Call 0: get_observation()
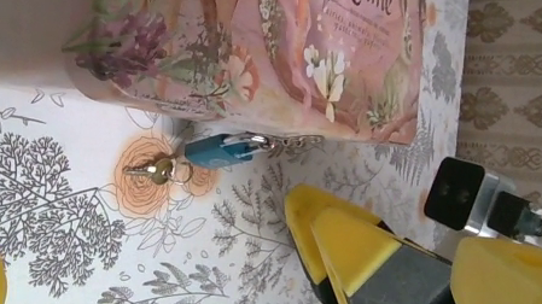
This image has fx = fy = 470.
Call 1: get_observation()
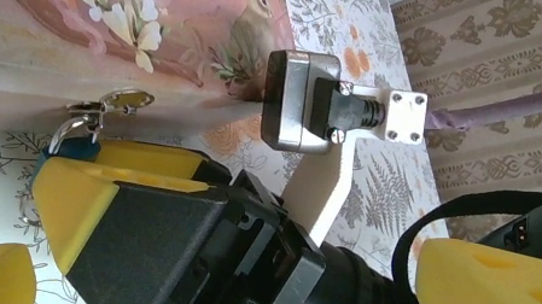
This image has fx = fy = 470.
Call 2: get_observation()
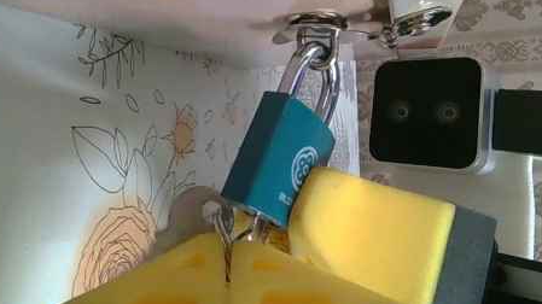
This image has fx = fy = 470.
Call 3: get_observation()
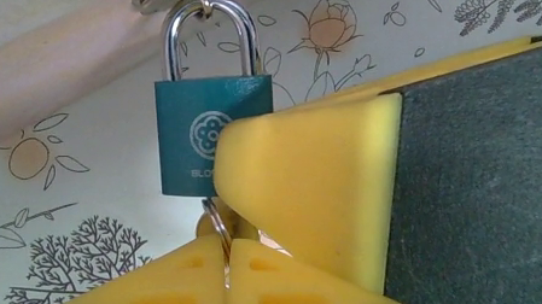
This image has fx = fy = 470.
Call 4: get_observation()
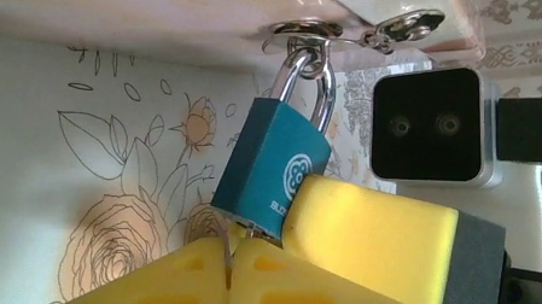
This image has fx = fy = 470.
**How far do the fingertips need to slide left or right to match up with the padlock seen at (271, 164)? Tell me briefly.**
0.8 centimeters to the right or so.

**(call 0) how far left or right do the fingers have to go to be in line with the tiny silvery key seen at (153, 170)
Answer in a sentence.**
It comes to 3.6 centimeters to the left.

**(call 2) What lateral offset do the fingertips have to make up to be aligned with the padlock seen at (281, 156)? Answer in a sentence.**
It comes to 1.1 centimeters to the right.

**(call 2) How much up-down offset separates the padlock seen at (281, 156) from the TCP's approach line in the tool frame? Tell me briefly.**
Looks like 1.9 centimeters up.

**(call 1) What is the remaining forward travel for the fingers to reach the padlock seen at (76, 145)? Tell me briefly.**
The padlock seen at (76, 145): 9.8 centimeters.

